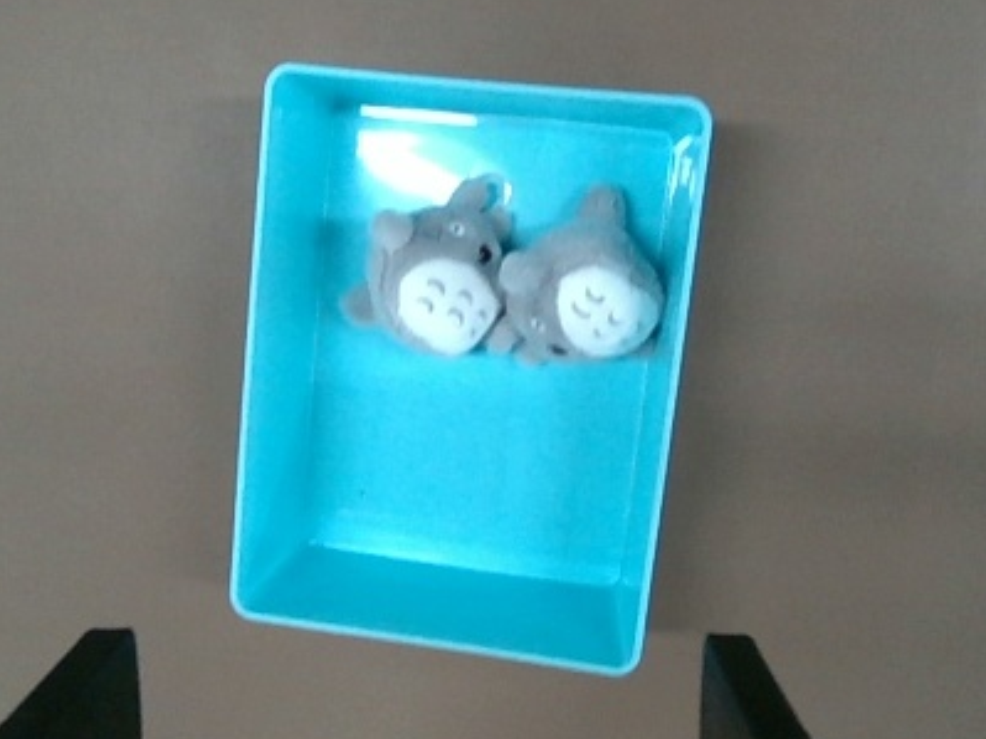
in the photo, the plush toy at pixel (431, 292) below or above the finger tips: Above.
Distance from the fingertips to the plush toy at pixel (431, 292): 0.398 m.
